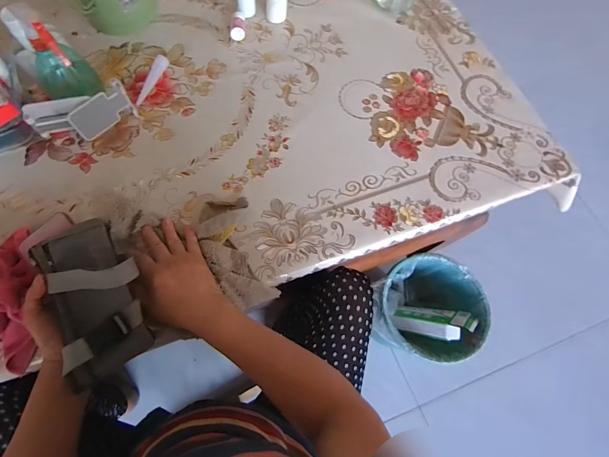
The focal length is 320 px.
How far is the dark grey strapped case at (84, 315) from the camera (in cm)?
38.7
